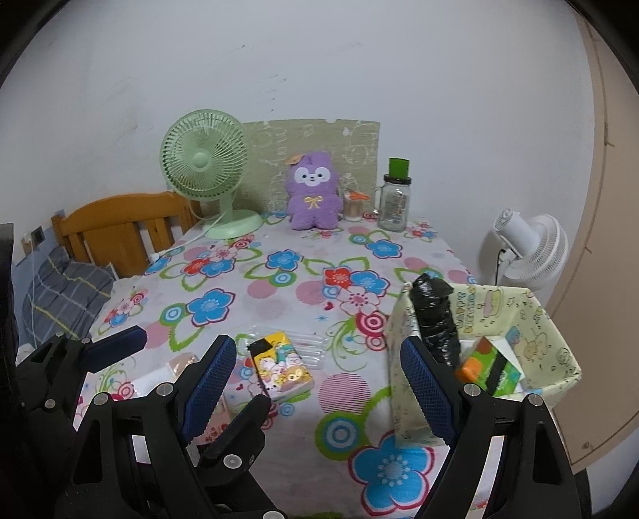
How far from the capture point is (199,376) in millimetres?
81

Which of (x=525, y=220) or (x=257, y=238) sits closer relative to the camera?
(x=257, y=238)

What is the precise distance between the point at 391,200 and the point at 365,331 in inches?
14.68

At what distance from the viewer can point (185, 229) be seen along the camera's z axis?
0.717 metres

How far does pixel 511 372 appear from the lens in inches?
7.29

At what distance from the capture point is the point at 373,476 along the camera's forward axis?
0.545 feet

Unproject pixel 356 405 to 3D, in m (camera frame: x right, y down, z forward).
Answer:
(0.042, 0.141, 0.236)

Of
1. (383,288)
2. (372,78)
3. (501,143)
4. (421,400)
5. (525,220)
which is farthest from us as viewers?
(525,220)

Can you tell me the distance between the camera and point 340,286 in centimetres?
41.8

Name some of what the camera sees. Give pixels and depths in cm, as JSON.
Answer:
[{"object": "white fan", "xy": [527, 248], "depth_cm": 55.8}, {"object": "purple plush toy", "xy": [314, 194], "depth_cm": 58.6}, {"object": "yellow cartoon tissue pack", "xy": [282, 365], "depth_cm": 25.1}, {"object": "pale green fabric box", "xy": [519, 331], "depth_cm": 23.7}, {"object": "green lid", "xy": [399, 167], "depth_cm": 52.9}, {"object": "green desk fan", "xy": [208, 168], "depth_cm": 45.1}]

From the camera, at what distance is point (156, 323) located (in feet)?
1.090

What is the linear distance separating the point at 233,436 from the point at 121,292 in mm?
728

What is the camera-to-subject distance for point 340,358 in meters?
0.292

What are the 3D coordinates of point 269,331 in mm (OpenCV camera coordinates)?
(-67, 80, 331)

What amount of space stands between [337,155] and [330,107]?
147 mm

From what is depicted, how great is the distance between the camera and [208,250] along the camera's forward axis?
53.4 cm

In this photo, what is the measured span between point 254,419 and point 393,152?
2.363ft

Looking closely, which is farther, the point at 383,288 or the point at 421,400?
the point at 383,288
